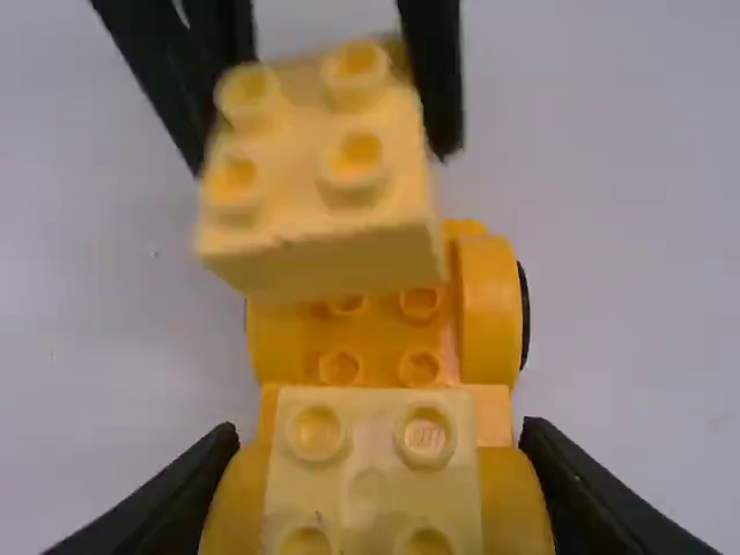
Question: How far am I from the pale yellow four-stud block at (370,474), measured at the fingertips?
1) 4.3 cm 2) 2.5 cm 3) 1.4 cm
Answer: 2

